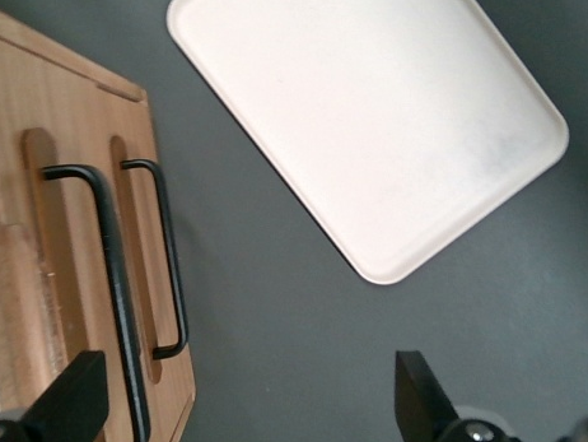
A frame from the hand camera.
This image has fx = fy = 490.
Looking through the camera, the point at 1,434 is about 3.9 inches away.
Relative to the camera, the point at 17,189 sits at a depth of 9.0 inches.
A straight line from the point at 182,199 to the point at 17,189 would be 11.8 inches long.
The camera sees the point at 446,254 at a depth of 21.2 inches.
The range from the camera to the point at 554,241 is 21.1 inches.
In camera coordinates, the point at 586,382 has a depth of 22.0 inches.
